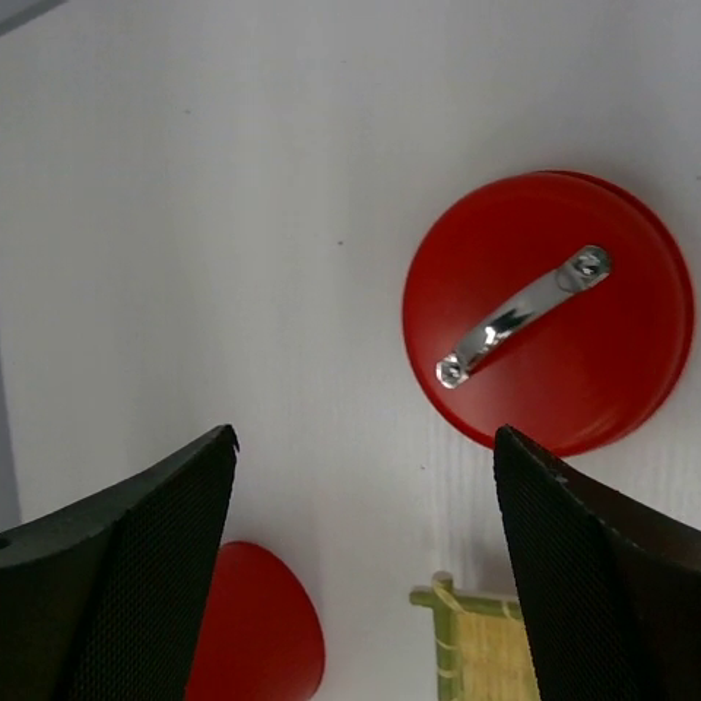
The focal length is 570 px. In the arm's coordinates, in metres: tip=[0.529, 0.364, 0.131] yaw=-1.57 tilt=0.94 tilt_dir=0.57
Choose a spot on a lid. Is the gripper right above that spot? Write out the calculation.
Lid: at (548, 329)
Spot straight below the gripper: (491, 389)
Error right in the picture ≈ 0.021 m
Error up in the picture ≈ 0.023 m
Picture right, in the arm's axes = (cos(yaw), sin(yaw)) = (cos(-1.57), sin(-1.57)) = (0.001, -1.000)
Picture up, in the arm's axes = (-sin(yaw), cos(yaw)) = (1.000, 0.001)
Move = error right × picture right + error up × picture up = 0.021 × (0.001, -1.000) + 0.023 × (1.000, 0.001) = (0.023, -0.021) m
Goal = tip + move = (0.529, 0.364) + (0.023, -0.021) = (0.552, 0.343) m
Length of the move = √(0.023² + (-0.021)²) = 0.031 m
Lined up (within 0.02 m)? 0.031 ≥ 0.02, so no
